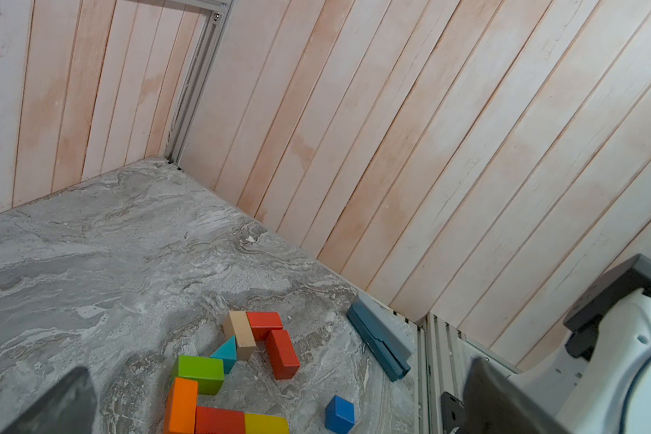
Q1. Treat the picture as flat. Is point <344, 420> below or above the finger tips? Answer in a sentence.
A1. In the picture, point <344, 420> is below the finger tips.

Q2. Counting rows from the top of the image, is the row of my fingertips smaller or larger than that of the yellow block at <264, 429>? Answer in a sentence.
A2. The row number is smaller for the fingertips.

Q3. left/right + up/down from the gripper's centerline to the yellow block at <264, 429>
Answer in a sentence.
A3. You'd go 1.7 cm left and 37.7 cm down.

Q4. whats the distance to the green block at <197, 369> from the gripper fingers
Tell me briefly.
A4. 43.3 cm.

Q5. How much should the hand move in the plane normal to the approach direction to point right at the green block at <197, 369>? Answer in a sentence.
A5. Shift 10.2 cm left and 33.9 cm down.

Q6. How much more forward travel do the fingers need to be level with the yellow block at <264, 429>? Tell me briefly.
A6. Roughly 20.2 cm ahead of the tips.

